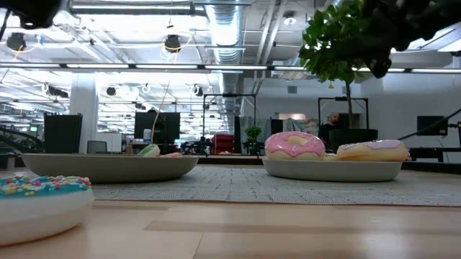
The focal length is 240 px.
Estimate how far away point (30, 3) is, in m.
0.266
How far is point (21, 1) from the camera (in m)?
0.263
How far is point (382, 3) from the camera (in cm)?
38.3
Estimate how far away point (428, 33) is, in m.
0.362
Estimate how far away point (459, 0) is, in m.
0.340
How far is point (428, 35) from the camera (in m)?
0.371
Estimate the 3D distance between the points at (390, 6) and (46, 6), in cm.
47.5
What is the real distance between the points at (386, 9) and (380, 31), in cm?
5.3
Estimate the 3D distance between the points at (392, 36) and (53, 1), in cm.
44.6
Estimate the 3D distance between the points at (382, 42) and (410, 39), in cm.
4.8
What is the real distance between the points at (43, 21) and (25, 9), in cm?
1.8
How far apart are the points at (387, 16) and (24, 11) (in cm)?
47.7
